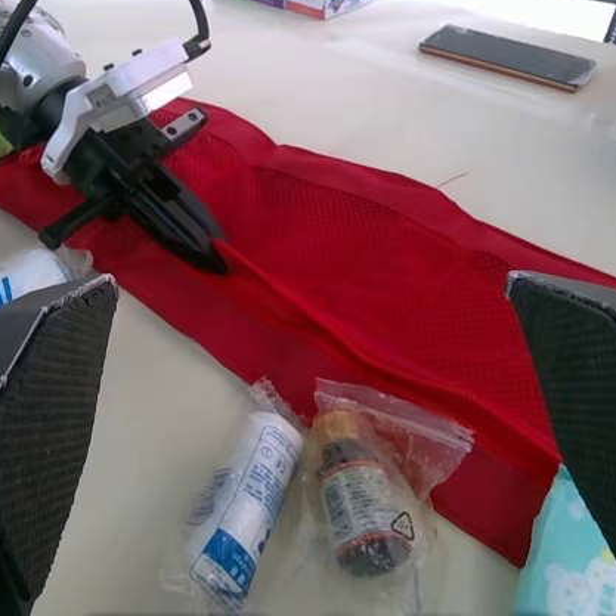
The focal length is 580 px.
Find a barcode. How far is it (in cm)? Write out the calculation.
Location: (204, 504)
Edges: (194, 525), (219, 470)
Span in pixels = sqrt((219 - 194)**2 + (525 - 470)**2) = 60 px
True span ~ 2.3 cm
Depth = focal length * true span / span in pixels = 580 * 2.3 / 60 = 22.2 cm
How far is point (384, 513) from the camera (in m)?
0.214
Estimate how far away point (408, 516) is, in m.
0.220
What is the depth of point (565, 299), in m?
0.083
